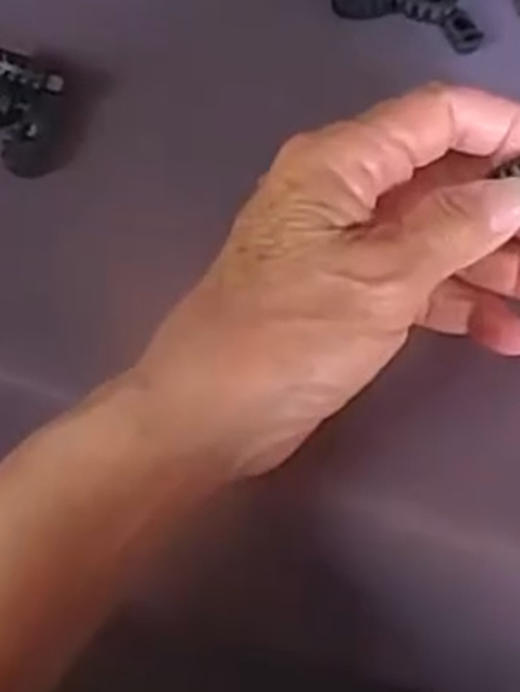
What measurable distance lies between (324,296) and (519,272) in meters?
0.077

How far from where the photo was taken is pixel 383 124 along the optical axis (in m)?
0.281

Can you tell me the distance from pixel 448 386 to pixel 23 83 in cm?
17.5

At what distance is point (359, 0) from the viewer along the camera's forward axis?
0.359 metres

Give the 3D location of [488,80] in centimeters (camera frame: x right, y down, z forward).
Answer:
(7.9, -9.2, 35.5)

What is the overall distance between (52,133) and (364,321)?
153 mm

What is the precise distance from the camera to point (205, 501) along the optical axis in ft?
0.946

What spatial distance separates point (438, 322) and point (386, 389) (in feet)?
0.087

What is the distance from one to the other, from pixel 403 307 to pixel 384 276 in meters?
0.010

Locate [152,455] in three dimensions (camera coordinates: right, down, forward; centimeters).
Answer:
(-2.7, 2.7, 26.5)

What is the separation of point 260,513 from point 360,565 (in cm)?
4.1

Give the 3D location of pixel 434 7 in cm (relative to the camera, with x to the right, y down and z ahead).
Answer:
(6.1, -11.8, 35.4)

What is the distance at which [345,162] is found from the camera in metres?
0.274

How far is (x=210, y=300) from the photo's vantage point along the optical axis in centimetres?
26.4

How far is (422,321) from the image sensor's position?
323mm

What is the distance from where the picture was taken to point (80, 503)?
0.865 feet

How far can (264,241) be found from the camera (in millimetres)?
266

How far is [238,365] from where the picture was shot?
0.258 m
